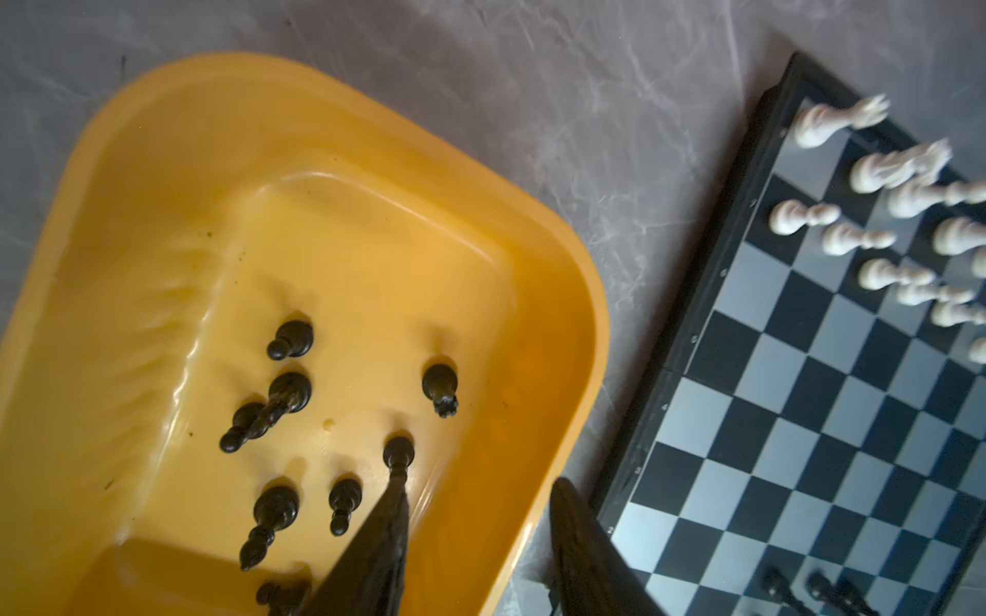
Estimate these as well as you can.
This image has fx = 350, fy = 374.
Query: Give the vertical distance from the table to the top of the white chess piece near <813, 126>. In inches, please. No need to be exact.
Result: 2 inches.
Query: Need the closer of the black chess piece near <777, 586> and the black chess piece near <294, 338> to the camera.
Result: The black chess piece near <294, 338>.
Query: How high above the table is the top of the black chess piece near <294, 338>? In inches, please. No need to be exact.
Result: 1 inch.
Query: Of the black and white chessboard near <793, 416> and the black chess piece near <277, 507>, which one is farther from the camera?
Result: The black and white chessboard.
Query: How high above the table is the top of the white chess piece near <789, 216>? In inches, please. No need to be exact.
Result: 2 inches.
